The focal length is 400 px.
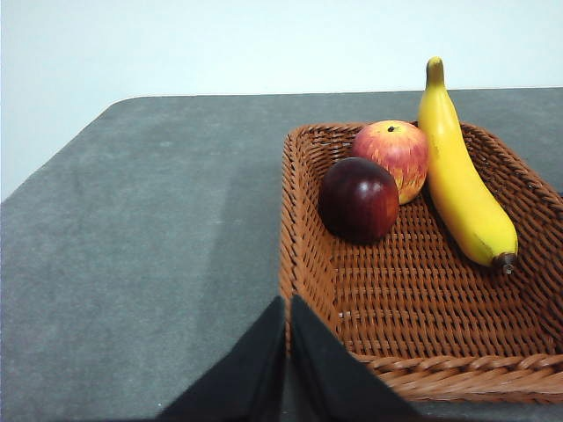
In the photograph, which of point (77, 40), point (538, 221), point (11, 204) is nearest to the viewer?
point (538, 221)

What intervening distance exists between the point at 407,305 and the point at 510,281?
7.9cm

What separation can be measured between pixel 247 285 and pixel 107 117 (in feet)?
1.503

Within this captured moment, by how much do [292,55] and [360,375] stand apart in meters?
0.655

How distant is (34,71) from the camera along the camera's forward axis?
2.163 feet

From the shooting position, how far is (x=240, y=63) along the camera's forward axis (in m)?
0.667

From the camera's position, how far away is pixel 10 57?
644 mm

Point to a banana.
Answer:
[463, 175]

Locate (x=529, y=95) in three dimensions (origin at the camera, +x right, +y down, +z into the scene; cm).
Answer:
(40.3, -19.5, 67.2)

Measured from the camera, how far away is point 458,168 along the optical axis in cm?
33.6

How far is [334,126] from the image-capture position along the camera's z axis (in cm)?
40.5

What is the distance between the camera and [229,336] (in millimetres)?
259

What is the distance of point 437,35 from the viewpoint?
65.8 cm

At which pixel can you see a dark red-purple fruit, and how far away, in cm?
[358,200], 29.4 cm

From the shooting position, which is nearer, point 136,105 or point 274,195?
point 274,195

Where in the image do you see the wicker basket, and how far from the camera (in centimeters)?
(308, 219), 28.6 centimeters

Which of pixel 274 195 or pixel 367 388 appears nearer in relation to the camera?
pixel 367 388

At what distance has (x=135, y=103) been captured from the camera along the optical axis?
2.232 feet

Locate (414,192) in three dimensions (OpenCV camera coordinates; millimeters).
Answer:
(112, -16, 353)

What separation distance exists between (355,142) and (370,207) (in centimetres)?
8.7

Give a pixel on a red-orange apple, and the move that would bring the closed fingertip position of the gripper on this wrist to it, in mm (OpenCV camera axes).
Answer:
(393, 156), offset (86, -75, 207)
